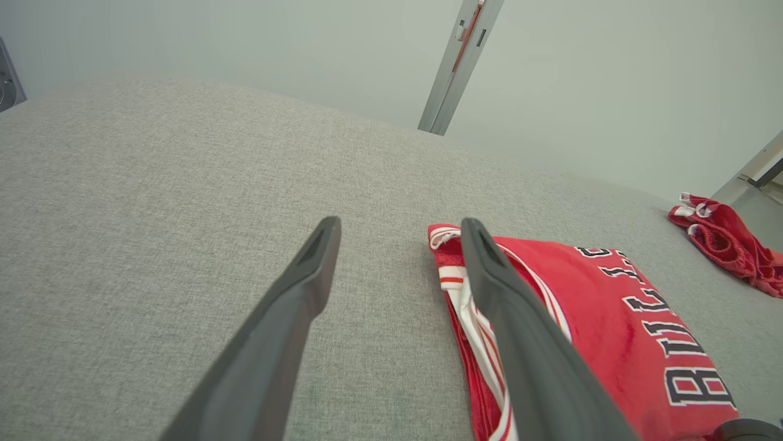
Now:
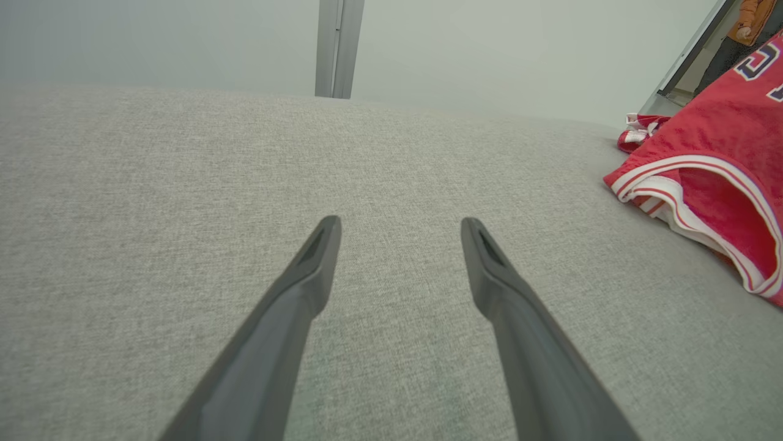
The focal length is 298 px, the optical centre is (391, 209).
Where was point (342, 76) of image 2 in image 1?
[443, 114]
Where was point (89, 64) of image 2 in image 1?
[268, 75]
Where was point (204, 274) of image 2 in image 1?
[393, 219]
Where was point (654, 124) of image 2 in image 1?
[702, 204]
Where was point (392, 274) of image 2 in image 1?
hidden
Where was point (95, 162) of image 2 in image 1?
[329, 151]
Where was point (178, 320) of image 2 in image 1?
[385, 236]
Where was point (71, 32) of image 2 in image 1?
[264, 51]
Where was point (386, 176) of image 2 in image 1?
[484, 195]
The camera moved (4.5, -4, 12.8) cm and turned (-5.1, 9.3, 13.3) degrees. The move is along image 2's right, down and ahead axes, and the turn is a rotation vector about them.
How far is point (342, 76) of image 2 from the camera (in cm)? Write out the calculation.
Match in image 1: (443, 114)
Lens distortion: small
Corrected for the turn = (443, 114) rotated by (5.1, -9.3, -13.3) degrees = (369, 81)
Shift in x = 369 - 342 = 27 px
Pixels from centre = 369 - 391 = -22 px
Depth = (focal length * move right - pixels from centre * move ahead) / shift = (298 * 4.5 - (-22) * 12.8) / 27 = (1341 - (-281.6)) / 27 = 1622.6 / 27 = 60.1 cm
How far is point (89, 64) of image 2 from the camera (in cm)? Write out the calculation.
Match in image 1: (268, 75)
Lens distortion: too large to triangulate
Depth ≈ 45.6 cm
